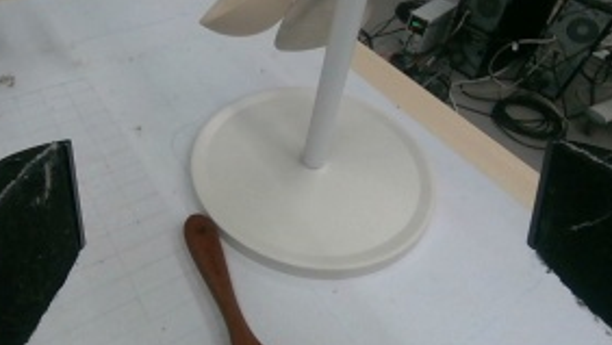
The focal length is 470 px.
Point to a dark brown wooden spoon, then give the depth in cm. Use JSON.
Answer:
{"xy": [235, 324], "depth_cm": 29.9}

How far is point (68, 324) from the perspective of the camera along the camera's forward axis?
0.964 feet

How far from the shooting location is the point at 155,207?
365mm

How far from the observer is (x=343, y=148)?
42.6 cm

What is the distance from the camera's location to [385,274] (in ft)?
1.17

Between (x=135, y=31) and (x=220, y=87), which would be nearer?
(x=220, y=87)

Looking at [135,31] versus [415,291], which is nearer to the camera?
[415,291]

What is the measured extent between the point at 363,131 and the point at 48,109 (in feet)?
0.98

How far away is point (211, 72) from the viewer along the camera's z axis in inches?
19.50

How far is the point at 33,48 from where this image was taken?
1.575ft

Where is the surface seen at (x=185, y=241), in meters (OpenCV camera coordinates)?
(-0.088, 0.050, 0.339)

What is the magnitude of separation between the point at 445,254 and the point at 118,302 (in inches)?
9.52

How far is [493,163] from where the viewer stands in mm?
478

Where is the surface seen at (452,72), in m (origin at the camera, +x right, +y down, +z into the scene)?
(0.518, -0.360, 1.729)

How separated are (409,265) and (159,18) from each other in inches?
16.20

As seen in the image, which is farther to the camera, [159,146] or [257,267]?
[159,146]

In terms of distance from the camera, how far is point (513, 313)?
0.35 meters

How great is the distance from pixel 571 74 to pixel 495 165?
1.35 metres
